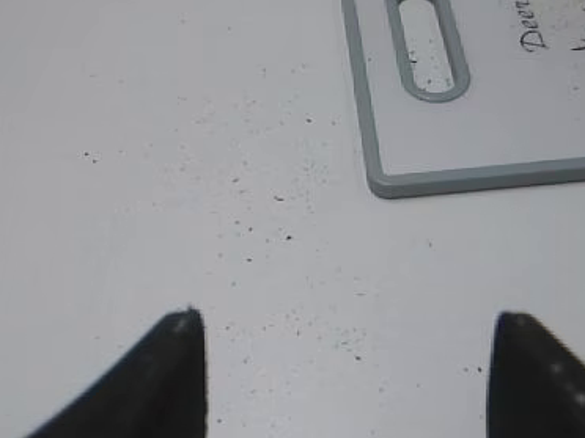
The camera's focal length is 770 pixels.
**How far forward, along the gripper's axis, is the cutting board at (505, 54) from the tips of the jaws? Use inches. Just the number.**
14.0

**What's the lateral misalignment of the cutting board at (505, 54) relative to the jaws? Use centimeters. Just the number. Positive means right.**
9.9

